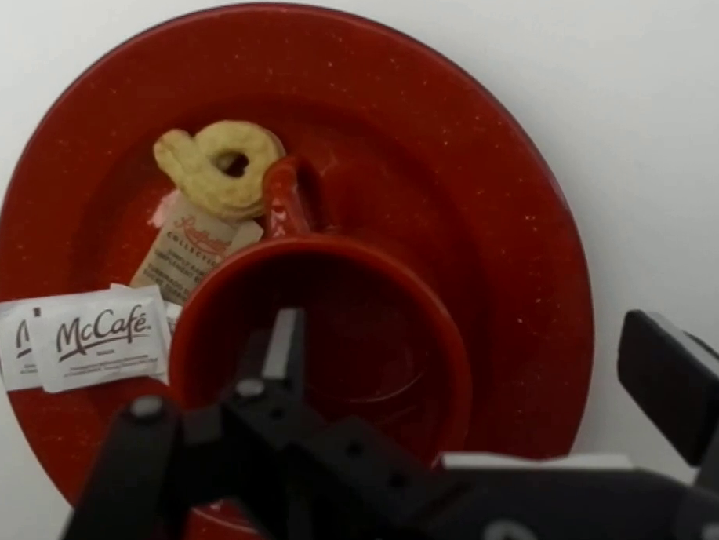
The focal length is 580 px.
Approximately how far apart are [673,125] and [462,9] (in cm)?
9.1

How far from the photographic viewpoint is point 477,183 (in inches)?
8.80

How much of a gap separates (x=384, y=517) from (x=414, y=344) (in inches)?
6.71

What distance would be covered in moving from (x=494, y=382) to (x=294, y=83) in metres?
0.145

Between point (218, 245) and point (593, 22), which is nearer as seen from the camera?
point (593, 22)

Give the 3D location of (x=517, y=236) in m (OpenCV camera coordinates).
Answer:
(0.061, -0.013, 0.223)

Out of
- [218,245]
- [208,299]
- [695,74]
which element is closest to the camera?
[208,299]

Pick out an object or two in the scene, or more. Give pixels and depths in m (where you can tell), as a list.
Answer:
- brown packet (181,247): 0.260 m
- ring-shaped snack (224,169)
- round red plate (508,213): 0.222 m
- small red cup (366,330): 0.252 m

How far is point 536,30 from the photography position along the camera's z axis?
8.72 inches

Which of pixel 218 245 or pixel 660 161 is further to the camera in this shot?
pixel 218 245

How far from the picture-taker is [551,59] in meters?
0.222

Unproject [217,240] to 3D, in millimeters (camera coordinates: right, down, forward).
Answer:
(-64, -13, 256)

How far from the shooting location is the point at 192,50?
22.9 cm

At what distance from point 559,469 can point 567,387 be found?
0.450ft

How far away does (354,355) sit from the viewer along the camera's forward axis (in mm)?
255

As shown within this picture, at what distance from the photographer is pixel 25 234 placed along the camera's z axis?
0.259 meters

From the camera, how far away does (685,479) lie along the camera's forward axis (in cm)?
24.0

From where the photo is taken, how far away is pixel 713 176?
0.219 meters
